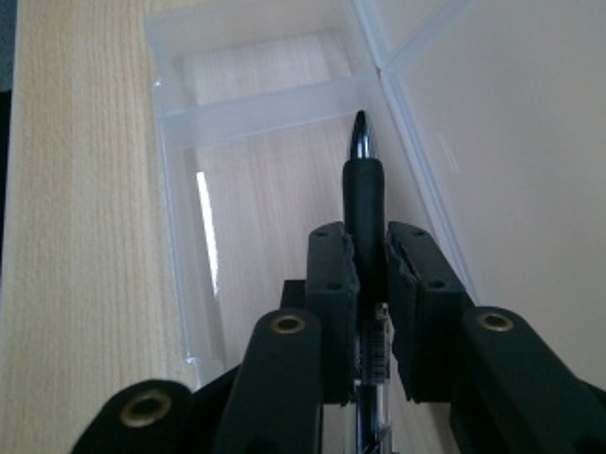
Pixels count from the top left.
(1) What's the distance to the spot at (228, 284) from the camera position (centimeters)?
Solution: 12.9 centimeters
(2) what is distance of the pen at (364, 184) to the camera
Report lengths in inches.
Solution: 3.8 inches
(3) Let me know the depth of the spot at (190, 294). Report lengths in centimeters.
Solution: 12.9 centimeters
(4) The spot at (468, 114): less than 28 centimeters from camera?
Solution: yes
